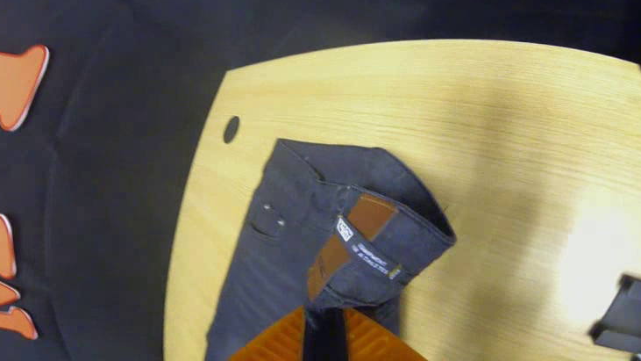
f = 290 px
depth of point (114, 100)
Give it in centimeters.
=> Around 39 centimeters
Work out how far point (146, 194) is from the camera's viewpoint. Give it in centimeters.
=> Around 49 centimeters
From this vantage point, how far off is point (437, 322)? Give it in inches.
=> Around 7 inches
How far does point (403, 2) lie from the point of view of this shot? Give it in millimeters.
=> Around 518 millimeters
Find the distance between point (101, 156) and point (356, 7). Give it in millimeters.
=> Around 643 millimeters
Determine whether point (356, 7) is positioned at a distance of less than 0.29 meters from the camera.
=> Nope
